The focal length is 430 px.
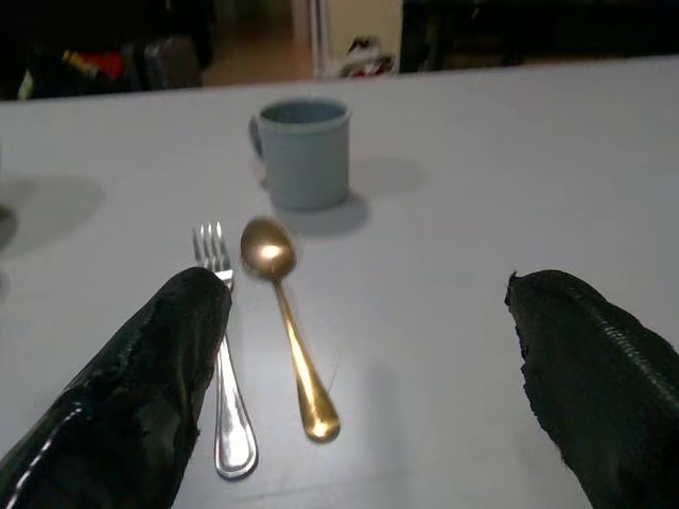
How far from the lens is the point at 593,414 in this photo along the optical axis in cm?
7.2

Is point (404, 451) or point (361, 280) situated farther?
point (361, 280)

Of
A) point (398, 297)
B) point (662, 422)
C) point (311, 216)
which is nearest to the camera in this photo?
point (662, 422)

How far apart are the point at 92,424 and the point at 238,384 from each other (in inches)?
7.38

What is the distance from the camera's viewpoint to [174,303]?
7.9 cm

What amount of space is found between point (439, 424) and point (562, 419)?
5.70 inches

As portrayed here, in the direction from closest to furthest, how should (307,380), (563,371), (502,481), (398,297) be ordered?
(563,371) → (502,481) → (307,380) → (398,297)

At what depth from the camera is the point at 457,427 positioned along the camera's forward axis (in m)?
0.211

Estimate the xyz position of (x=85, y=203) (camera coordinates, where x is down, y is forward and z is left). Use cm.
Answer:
(-4.4, 40.0, 23.8)

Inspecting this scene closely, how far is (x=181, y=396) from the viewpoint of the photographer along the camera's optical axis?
0.241ft

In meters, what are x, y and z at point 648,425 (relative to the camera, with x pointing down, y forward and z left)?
(0.025, 0.060, -0.044)

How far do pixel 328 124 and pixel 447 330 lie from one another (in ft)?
0.588

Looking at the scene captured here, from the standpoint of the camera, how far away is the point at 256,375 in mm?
241

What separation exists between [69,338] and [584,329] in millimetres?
287

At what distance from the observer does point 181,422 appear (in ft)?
0.239

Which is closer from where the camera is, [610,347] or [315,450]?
[610,347]

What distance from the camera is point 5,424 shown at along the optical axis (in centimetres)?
21.8

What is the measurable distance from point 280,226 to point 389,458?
0.205 m

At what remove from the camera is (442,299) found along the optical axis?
28.3 centimetres

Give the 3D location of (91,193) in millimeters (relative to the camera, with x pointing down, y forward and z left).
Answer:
(-55, 414, 241)

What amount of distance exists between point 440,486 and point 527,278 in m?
0.140

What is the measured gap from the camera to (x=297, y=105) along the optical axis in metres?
0.383

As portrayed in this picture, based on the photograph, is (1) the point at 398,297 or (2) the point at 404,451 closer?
(2) the point at 404,451
